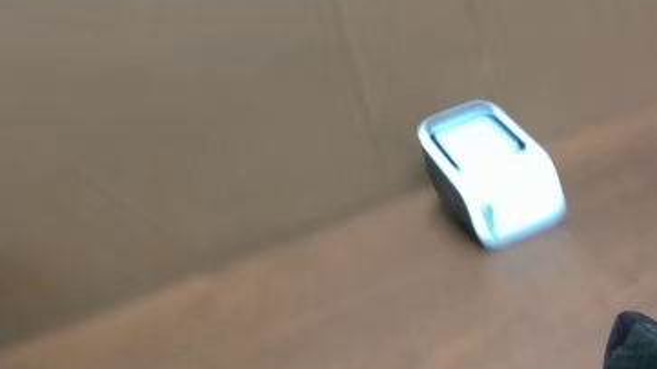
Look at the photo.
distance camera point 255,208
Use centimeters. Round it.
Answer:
About 68 cm
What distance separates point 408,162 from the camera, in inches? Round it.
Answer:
About 27 in
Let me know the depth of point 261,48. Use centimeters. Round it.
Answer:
About 62 cm
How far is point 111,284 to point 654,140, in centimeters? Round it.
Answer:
About 62 cm
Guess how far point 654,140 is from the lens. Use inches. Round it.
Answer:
About 25 in
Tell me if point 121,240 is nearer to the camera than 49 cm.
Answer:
No
